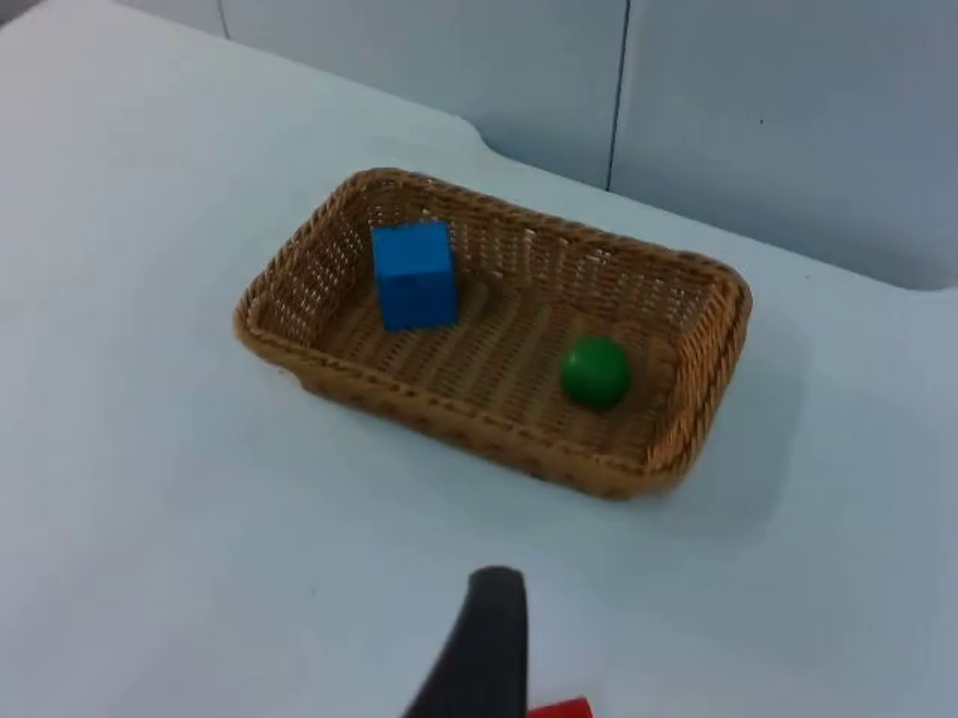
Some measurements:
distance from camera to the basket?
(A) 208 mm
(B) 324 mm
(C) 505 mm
C
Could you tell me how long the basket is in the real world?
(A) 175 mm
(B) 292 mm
B
